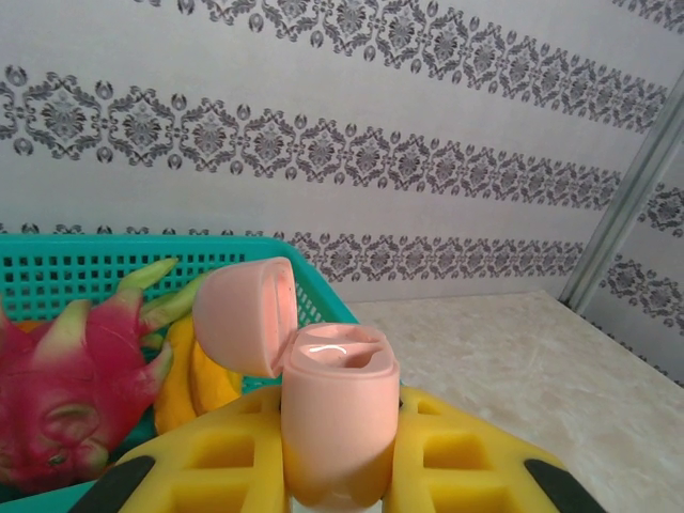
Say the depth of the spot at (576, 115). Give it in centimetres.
59.4 centimetres.

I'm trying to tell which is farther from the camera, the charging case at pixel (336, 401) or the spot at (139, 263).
The spot at (139, 263).

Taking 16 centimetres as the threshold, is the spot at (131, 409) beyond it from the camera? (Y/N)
Y.

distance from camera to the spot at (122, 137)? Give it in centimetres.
37.4 centimetres.

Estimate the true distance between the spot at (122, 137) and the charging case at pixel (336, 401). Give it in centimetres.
38.4 centimetres.

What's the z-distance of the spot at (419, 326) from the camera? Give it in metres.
0.575 metres.

